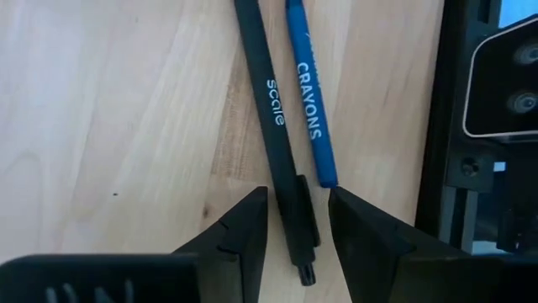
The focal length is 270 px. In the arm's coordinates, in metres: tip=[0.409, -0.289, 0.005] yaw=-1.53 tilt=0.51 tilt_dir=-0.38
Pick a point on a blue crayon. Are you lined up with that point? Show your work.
Blue crayon: at (310, 100)
Going straight down, the gripper lands at: (296, 201)
Offset right in the picture ~ 0.005 m
Offset up in the picture ~ 0.041 m
Picture right, in the arm's axes = (cos(yaw), sin(yaw)) = (cos(-1.53), sin(-1.53)) = (0.041, -0.999)
Picture up, in the arm's axes = (-sin(yaw), cos(yaw)) = (0.999, 0.041)
Move = offset right * picture right + offset up * picture up = 0.005 * (0.041, -0.999) + 0.041 * (0.999, 0.041) = (0.041, -0.003) m
New position = tip + move = (0.409, -0.289) + (0.041, -0.003) = (0.450, -0.292) m
Distance to move = sqrt(0.041**2 + (-0.003)**2) = 0.041 m
Lined up (within 0.02 m)? 0.041 >= 0.02, so no
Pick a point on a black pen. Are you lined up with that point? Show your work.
Black pen: at (277, 134)
Going straight down, the gripper lands at: (296, 201)
Offset right in the picture ~ -0.009 m
Offset up in the picture ~ 0.026 m
Picture right, in the arm's axes = (cos(yaw), sin(yaw)) = (cos(-1.53), sin(-1.53)) = (0.041, -0.999)
Picture up, in the arm's axes = (-sin(yaw), cos(yaw)) = (0.999, 0.041)
Move = offset right * picture right + offset up * picture up = -0.009 * (0.041, -0.999) + 0.026 * (0.999, 0.041) = (0.026, 0.010) m
New position = tip + move = (0.409, -0.289) + (0.026, 0.010) = (0.435, -0.279) m
Distance to move = sqrt(0.026**2 + 0.010**2) = 0.028 m
Lined up (within 0.02 m)? 0.028 >= 0.02, so no
